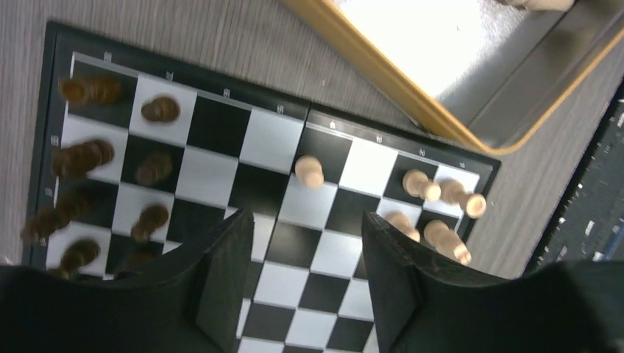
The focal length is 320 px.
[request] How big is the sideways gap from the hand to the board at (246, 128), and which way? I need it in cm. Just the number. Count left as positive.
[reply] 3.6
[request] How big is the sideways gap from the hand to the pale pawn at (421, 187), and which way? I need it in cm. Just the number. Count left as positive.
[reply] -7.0
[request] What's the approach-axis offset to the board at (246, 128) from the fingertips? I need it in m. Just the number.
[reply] 0.062
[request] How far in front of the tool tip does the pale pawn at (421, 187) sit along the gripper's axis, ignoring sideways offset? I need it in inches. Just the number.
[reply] 1.5
